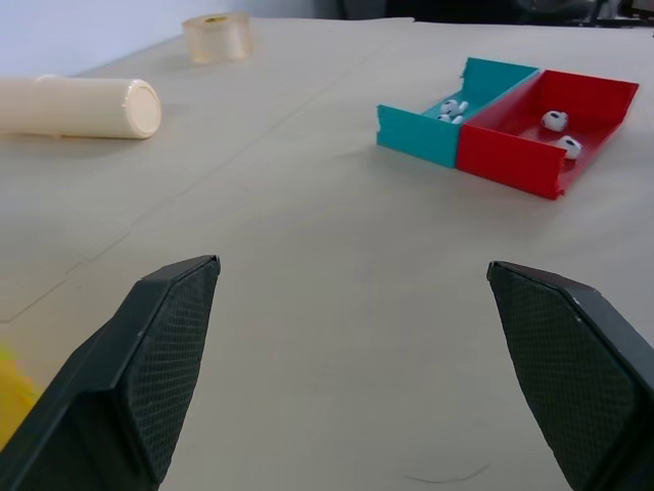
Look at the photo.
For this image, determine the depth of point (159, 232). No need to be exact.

about 29 centimetres

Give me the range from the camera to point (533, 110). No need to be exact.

about 38 centimetres

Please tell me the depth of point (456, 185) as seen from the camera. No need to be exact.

about 30 centimetres

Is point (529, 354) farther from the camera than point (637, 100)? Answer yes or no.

no

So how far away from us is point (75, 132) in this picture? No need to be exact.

about 43 centimetres

